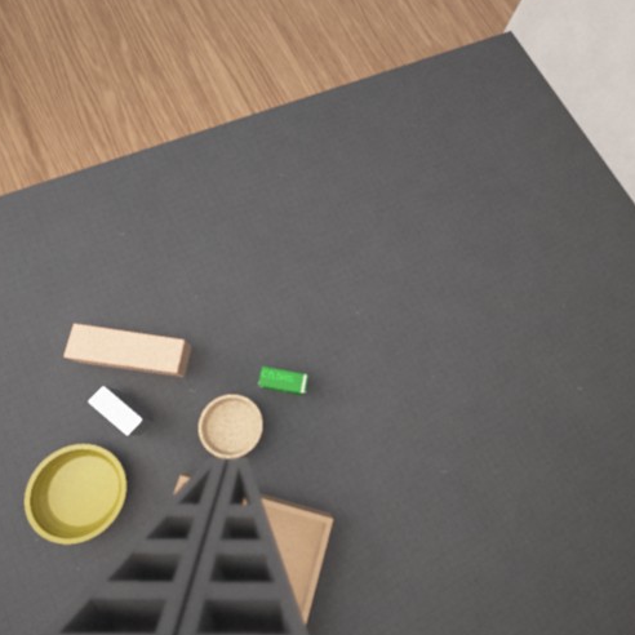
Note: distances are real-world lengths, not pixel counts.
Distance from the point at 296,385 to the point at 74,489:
27 cm
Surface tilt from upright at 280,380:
90 deg
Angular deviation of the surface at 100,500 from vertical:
90 deg
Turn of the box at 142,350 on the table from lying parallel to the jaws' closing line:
7 deg
